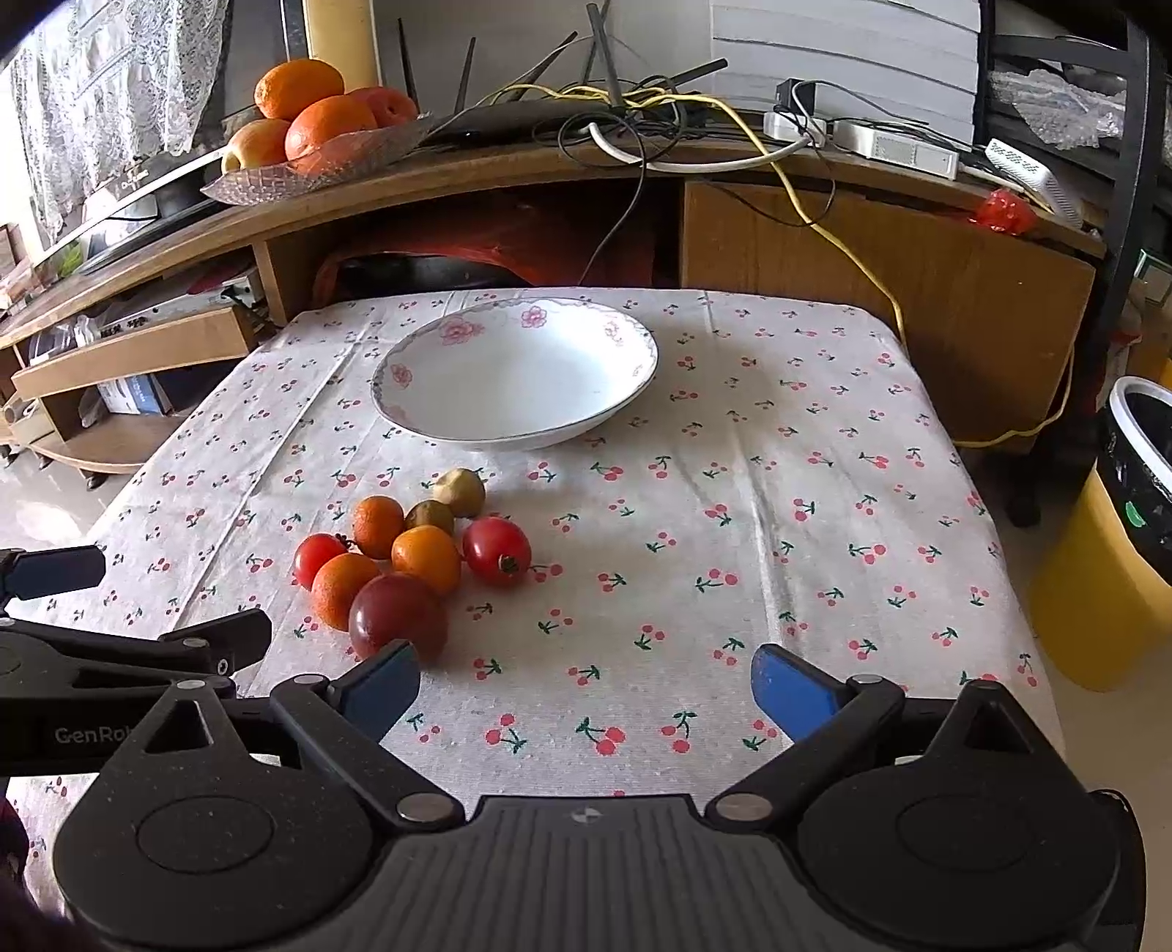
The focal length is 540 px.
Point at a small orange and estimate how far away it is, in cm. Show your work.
Pixel: (425, 553)
Opposite edges: (397, 537), (460, 573)
Size in the image = √((460 − 397)² + (573 − 537)²) = 73 px
Real size ≈ 3.3 cm
Depth = focal length × real size ÷ size in the image = 540 × 3.3 ÷ 73 = 24.4 cm
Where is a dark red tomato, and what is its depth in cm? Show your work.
Pixel: (498, 556)
Opposite edges: (497, 517), (497, 586)
Size in the image = 586 − 517 = 69 px
Real size ≈ 3.1 cm
Depth = focal length × real size ÷ size in the image = 540 × 3.1 ÷ 69 = 24.3 cm
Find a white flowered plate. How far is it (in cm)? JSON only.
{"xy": [502, 375], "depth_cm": 36.4}
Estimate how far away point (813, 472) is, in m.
0.28
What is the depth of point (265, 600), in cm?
24.0
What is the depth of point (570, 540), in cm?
26.5
